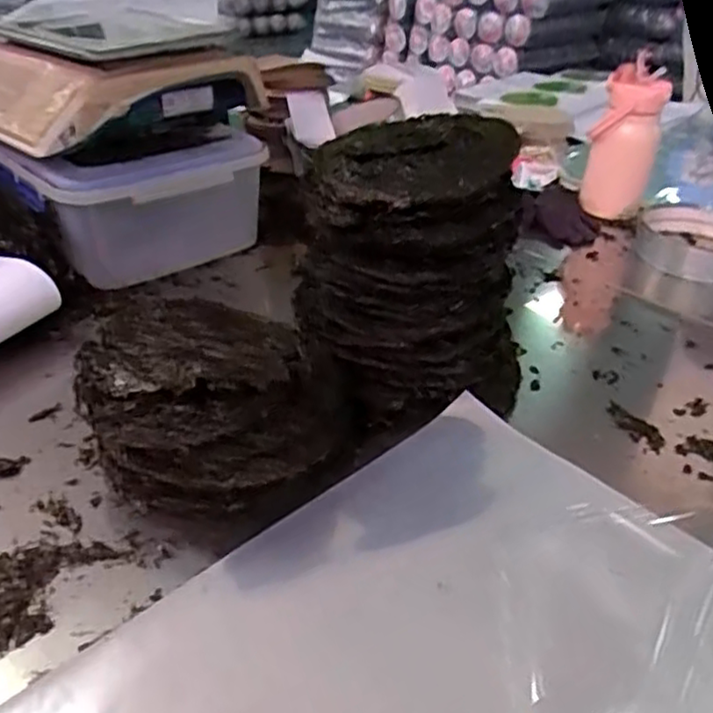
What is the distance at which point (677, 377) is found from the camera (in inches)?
30.40

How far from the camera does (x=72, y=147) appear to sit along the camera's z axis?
80.9cm

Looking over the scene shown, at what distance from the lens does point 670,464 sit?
65.6 centimetres

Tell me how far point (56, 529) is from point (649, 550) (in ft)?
1.533

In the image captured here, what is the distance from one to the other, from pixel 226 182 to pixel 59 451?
413 millimetres

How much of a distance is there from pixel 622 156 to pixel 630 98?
0.091 meters

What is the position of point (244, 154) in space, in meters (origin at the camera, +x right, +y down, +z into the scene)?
(-0.144, -0.259, 0.895)

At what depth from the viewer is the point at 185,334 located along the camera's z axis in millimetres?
627

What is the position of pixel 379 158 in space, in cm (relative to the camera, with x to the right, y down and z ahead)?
(2.2, -18.6, 65.5)

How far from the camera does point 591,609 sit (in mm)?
514

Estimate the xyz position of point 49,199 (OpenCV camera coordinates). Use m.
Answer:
(-0.366, -0.187, 0.832)

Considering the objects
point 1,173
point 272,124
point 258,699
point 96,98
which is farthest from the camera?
point 272,124

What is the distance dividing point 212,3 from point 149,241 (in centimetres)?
62.4

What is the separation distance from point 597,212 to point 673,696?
830 mm

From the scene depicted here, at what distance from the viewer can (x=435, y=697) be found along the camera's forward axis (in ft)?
1.538

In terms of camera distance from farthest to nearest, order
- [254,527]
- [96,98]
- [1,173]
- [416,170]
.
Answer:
[1,173] → [96,98] → [416,170] → [254,527]

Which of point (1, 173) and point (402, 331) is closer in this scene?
point (402, 331)

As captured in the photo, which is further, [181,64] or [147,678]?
[181,64]

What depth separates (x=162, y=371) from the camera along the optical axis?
1.895 feet

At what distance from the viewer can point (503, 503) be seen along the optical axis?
60.3cm

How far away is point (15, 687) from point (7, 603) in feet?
0.223

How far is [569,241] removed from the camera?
1052 millimetres

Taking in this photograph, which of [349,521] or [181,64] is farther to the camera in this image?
[181,64]
